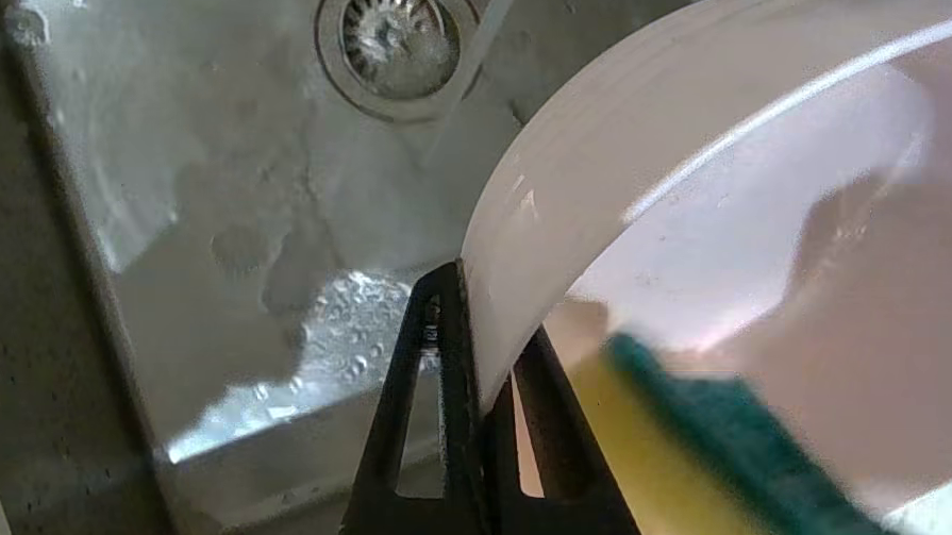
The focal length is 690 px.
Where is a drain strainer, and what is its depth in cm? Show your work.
Pixel: (396, 15)
Edges: (318, 13), (459, 61)
Size in the image = √((459 - 318)² + (61 - 13)²) = 149 px
Actual size ≈ 10.2 cm
Distance from the camera = focal length × actual size / size in the image = 690 × 10.2 / 149 = 47.2 cm
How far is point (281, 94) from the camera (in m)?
0.459
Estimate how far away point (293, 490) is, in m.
0.431
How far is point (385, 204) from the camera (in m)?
0.467
